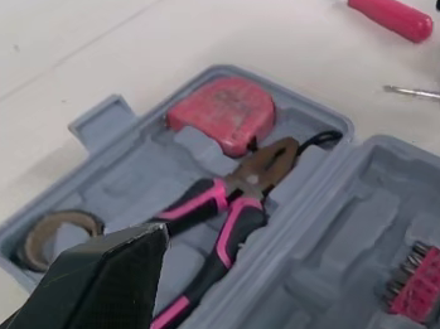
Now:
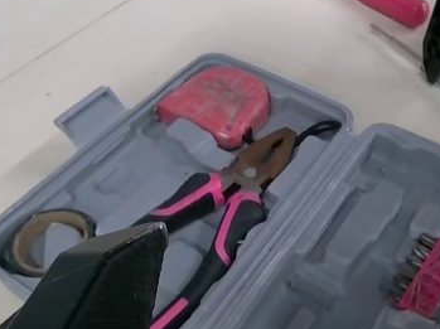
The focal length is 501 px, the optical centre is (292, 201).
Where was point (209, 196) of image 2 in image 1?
[213, 200]
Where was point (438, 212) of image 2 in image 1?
[432, 221]
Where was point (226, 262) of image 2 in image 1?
[226, 264]
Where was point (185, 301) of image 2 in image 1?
[186, 300]
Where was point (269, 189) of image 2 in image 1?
[270, 196]
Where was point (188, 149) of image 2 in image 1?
[194, 155]
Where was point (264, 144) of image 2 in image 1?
[267, 152]
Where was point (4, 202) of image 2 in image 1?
[18, 202]
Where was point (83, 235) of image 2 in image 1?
[92, 235]
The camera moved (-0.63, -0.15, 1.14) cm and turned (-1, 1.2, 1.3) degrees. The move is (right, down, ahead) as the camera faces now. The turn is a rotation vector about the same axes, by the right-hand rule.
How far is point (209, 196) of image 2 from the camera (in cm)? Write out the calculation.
Match in image 1: (213, 200)
Lens distortion: small
With the camera's turn undone = (213, 200) rotated by (1, -1.2, -1.3) degrees = (202, 193)
Shift in x = 202 - 209 = -7 px, too small to triangulate
Depth ≈ 27.1 cm
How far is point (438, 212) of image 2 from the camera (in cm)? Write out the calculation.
Match in image 1: (432, 221)
Lens distortion: small
With the camera's turn undone = (432, 221) rotated by (1, -1.2, -1.3) degrees = (421, 209)
Shift in x = 421 - 438 = -17 px
Pixels from centre = 421 - 292 = 129 px
Depth = (focal length * move right - pixels from centre * move ahead) / shift = (501 * (-0.63) - 129 * 1.14) / (-17) = (-315.63 - 147.06) / (-17) = -462.69 / (-17) = 27.2 cm
